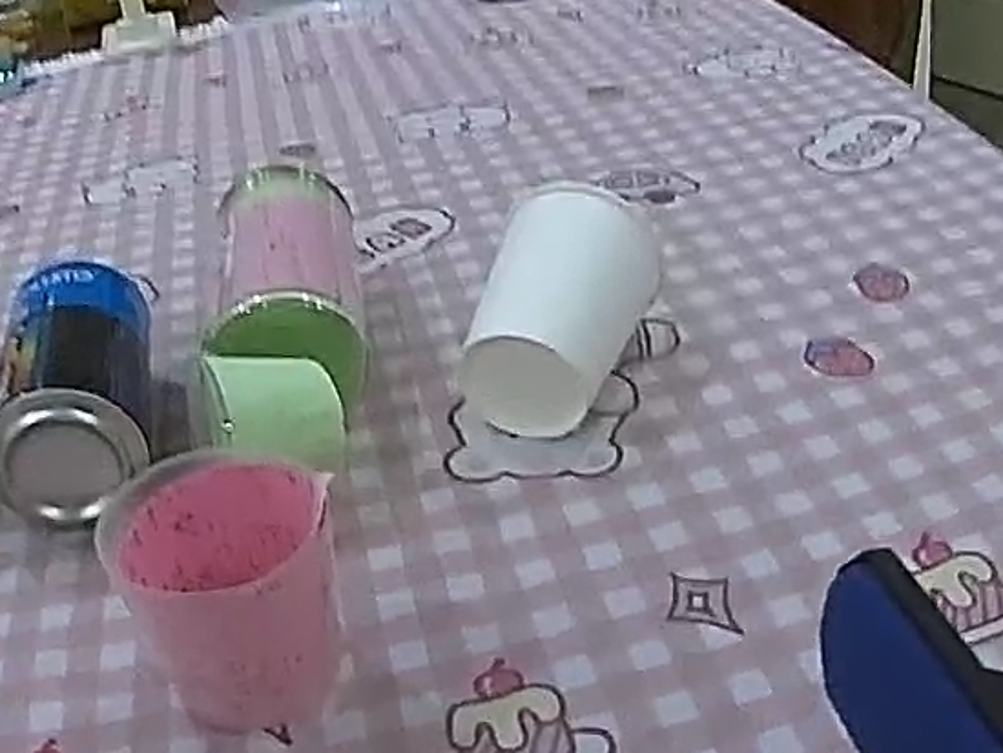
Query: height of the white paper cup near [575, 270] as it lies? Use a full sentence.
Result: In this pose, the height of the white paper cup near [575, 270] is 0.066 m.
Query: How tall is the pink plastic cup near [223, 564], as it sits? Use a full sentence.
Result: As it sits, the pink plastic cup near [223, 564] is 0.067 m tall.
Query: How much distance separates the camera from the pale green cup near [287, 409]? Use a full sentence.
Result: Relative to the camera, the pale green cup near [287, 409] sits at a depth of 0.389 m.
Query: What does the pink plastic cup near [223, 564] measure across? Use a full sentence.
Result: To fit around the pink plastic cup near [223, 564], the fingers should spread 0.058 m.
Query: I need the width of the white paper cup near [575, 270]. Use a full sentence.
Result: From the image, the width of the white paper cup near [575, 270] is estimated at 0.059 m.
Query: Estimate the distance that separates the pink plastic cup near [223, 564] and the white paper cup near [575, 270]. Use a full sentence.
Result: The pink plastic cup near [223, 564] and the white paper cup near [575, 270] are 0.175 m apart.
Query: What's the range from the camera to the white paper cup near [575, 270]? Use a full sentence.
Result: The camera is separated from the white paper cup near [575, 270] by 0.426 m.
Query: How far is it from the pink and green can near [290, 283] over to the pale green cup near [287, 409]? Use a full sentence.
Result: A string stretched from the pink and green can near [290, 283] to the pale green cup near [287, 409] would measure 0.062 m.
